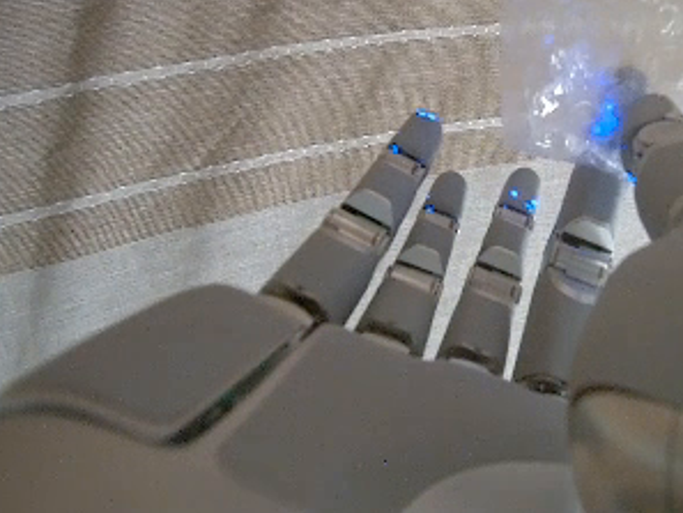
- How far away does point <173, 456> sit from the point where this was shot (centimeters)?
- approximately 6.6 centimeters
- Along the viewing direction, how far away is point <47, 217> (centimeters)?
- approximately 67.4 centimeters
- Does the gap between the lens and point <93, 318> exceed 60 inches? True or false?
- false
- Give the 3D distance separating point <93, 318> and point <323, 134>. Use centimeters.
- approximately 32.2 centimeters
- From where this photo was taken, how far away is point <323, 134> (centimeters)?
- approximately 65.6 centimeters
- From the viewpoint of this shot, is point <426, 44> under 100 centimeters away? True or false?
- true
